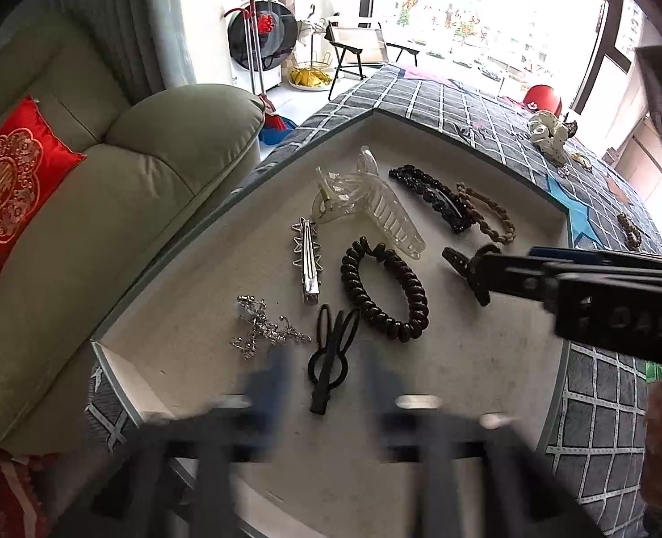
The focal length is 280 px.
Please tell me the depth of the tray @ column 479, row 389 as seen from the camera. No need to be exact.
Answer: It's 13 cm away.
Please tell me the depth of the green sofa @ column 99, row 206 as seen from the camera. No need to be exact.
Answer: It's 32 cm away.
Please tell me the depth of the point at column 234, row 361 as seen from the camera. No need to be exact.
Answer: It's 13 cm away.
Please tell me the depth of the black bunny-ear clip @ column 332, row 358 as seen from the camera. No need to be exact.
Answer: It's 13 cm away.
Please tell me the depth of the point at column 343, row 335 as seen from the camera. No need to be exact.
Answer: It's 14 cm away.
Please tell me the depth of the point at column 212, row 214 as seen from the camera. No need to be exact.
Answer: It's 15 cm away.
